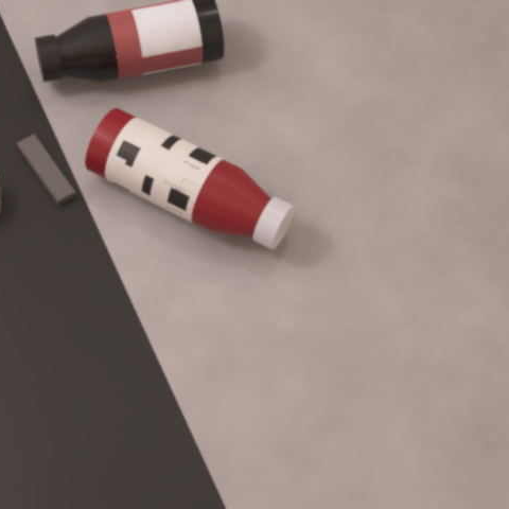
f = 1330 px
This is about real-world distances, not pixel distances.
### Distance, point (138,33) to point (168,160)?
about 4 inches

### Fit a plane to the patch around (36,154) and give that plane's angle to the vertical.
about 90°

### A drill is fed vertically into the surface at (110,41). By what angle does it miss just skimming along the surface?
about 60°

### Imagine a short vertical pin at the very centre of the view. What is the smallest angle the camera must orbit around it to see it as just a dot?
about 30°

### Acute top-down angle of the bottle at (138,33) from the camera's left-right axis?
about 15°

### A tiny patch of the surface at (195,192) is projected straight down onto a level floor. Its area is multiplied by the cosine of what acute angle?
about 40°

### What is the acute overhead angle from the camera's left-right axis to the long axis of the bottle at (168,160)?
about 28°

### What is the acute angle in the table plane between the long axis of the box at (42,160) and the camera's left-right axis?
about 56°

